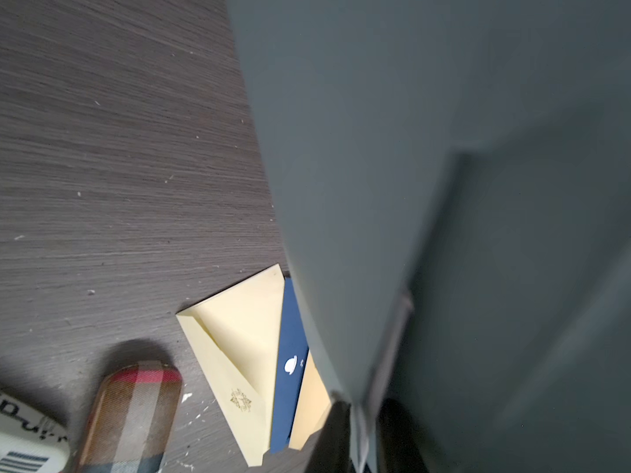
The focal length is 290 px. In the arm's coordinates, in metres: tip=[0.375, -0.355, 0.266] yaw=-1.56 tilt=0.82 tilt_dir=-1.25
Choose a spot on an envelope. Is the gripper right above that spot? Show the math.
Envelope: at (231, 325)
Going straight down, the gripper lands at: (165, 265)
Error right in the picture ≈ 0.049 m
Error up in the picture ≈ -0.071 m
Picture right, in the arm's axes = (cos(yaw), sin(yaw)) = (cos(-1.56), sin(-1.56)) = (0.011, -1.000)
Picture up, in the arm's axes = (-sin(yaw), cos(yaw)) = (1.000, 0.011)
Move = error right × picture right + error up × picture up = 0.049 × (0.011, -1.000) + (-0.071) × (1.000, 0.011) = (-0.070, -0.050) m
New position = tip + move = (0.375, -0.355) + (-0.070, -0.050) = (0.305, -0.405) m
Length of the move = √((-0.070)² + (-0.050)²) = 0.086 m
Lined up (within 0.02 m)? 0.086 ≥ 0.02, so no
